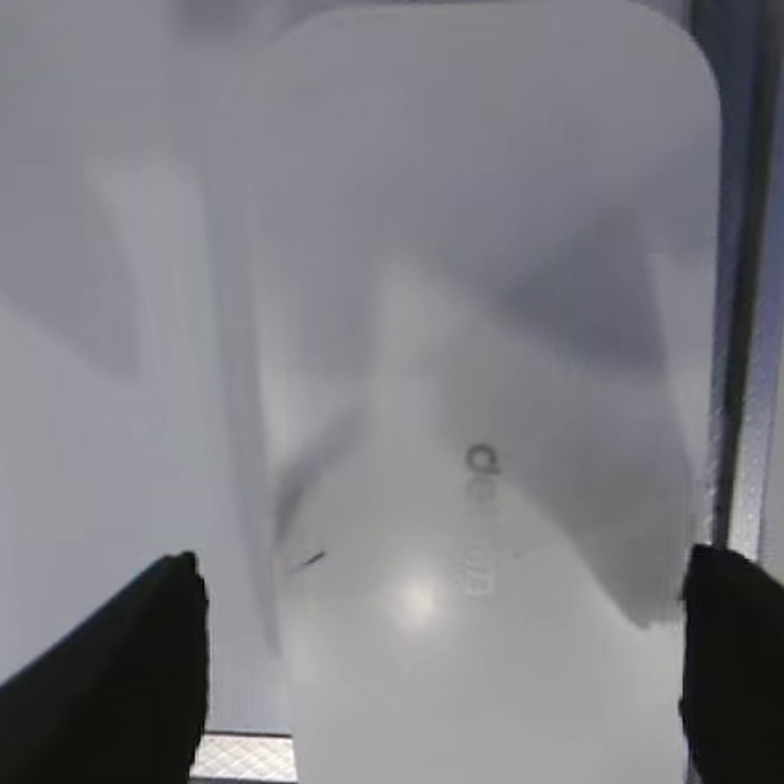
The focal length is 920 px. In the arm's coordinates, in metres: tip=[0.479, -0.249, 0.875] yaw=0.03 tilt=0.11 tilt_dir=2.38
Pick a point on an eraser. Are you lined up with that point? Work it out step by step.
Eraser: at (482, 415)
Where the gripper would land: (447, 542)
Error right in the image: about 0.006 m
Error up in the image: about 0.019 m
Image right, in the arm's axes = (cos(yaw), sin(yaw)) = (cos(0.03), sin(0.03)) = (1.000, 0.030)
Image up, in the arm's axes = (-sin(yaw), cos(yaw)) = (-0.030, 1.000)
Move = error right * image right + error up * image up = 0.006 * (1.000, 0.030) + 0.019 * (-0.030, 1.000) = (0.005, 0.019) m
Goal = tip + move = (0.479, -0.249) + (0.005, 0.019) = (0.484, -0.230) m
Distance to move = sqrt(0.005^2 + 0.019^2) = 0.01965 m
Lined up (within 0.02 m)? 0.01965 < 0.02, so yes
